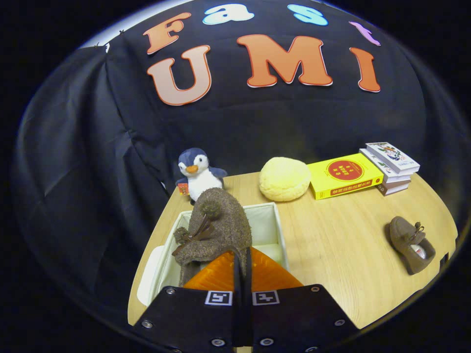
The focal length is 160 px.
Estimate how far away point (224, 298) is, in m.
0.061
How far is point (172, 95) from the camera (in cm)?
58.2
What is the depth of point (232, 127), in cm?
67.1
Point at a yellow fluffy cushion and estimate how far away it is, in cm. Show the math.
Pixel: (285, 174)
Endpoints: (259, 177), (310, 181)
Size in the image = √((310 - 259)² + (181 - 177)²) = 51 px
Actual size ≈ 16.0 cm
Depth = focal length × actual size / size in the image = 160 × 16.0 / 51 = 50.2 cm
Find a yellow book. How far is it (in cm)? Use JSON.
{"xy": [344, 174], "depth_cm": 48.2}
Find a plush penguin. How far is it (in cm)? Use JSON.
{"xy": [205, 175], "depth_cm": 51.4}
